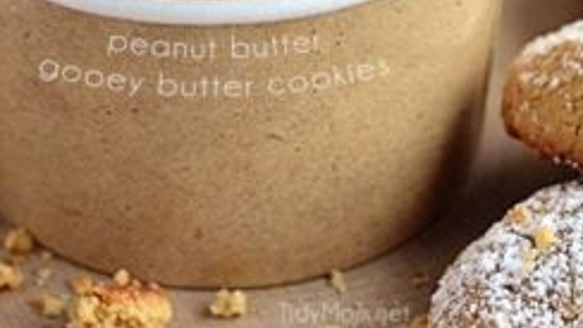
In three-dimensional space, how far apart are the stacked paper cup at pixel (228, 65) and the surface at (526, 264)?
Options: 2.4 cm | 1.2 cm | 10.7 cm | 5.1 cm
5.1 cm
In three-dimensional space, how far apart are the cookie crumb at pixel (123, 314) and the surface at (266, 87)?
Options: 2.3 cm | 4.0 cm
4.0 cm
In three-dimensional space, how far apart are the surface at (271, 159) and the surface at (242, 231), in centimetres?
1.4 cm
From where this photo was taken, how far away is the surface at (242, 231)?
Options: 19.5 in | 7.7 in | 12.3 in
19.5 in
